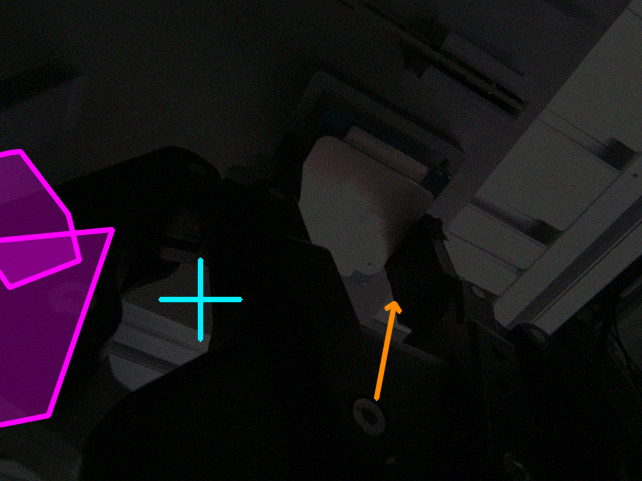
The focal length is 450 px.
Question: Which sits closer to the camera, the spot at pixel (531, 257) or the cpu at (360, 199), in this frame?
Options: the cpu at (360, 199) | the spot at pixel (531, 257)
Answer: the cpu at (360, 199)

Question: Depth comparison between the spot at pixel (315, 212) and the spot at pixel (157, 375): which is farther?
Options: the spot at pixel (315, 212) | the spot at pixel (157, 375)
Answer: the spot at pixel (157, 375)

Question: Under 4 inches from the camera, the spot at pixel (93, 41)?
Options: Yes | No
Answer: No

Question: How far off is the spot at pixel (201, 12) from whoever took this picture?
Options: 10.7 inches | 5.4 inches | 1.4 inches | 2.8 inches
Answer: 5.4 inches

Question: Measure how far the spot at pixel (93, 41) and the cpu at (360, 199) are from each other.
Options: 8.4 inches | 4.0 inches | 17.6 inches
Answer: 4.0 inches

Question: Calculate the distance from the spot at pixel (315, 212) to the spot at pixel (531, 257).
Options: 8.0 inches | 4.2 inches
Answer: 4.2 inches

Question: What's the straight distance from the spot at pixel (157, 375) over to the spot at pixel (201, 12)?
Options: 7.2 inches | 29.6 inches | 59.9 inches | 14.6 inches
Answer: 7.2 inches

